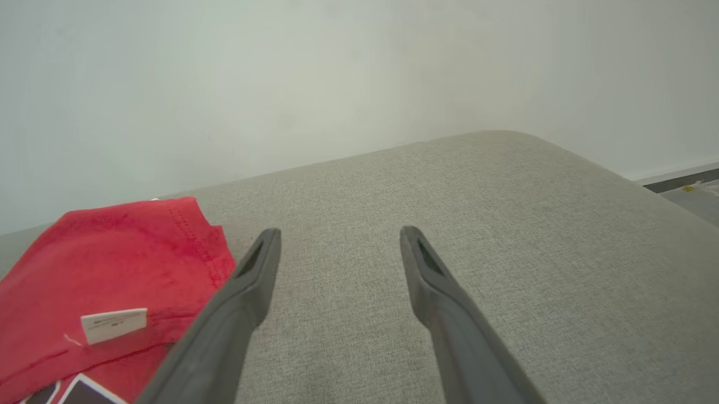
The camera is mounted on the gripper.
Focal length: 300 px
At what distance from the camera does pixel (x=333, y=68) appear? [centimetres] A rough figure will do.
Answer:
In this image, the depth of pixel (x=333, y=68) is roughly 52 cm.
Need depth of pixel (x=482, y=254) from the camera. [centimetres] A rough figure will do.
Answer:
Pixel (x=482, y=254) sits 23 cm from the camera.
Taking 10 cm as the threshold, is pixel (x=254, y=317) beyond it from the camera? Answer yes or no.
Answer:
No.
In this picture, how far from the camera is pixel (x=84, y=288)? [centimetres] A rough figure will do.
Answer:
The range from the camera to pixel (x=84, y=288) is 17 cm.
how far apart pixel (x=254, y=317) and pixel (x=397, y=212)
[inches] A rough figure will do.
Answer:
As the crow flies, pixel (x=254, y=317) to pixel (x=397, y=212) is 9 in.
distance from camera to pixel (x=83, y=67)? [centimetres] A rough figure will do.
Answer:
The camera is separated from pixel (x=83, y=67) by 45 cm.
